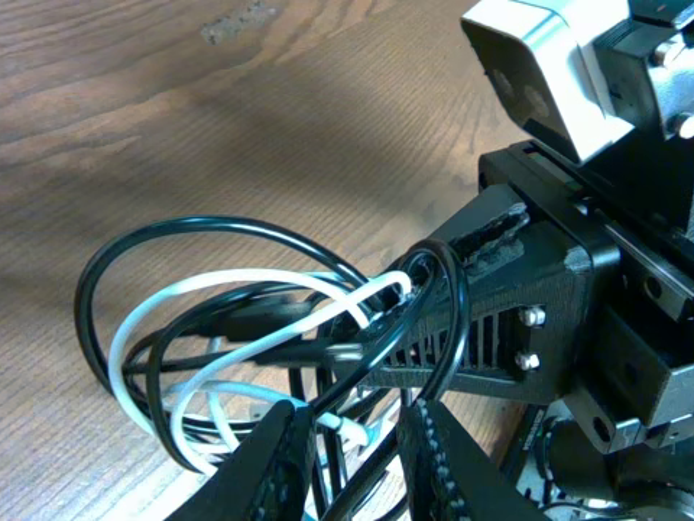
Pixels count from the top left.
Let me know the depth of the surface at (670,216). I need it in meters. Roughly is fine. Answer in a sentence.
From the lens, the surface at (670,216) is about 0.13 m away.
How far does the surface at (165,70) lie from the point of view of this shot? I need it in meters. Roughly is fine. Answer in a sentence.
Seen from the camera, the surface at (165,70) lies at a depth of 0.34 m.
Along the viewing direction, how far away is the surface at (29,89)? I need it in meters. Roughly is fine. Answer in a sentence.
Relative to the camera, the surface at (29,89) sits at a depth of 0.29 m.
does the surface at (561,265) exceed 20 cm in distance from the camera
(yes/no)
No
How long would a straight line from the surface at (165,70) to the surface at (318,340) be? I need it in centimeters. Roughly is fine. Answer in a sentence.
Measured in 3D, the distance from the surface at (165,70) to the surface at (318,340) is 29 cm.
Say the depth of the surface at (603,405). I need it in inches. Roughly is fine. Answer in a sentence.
The surface at (603,405) appears at a camera distance of 6 in.
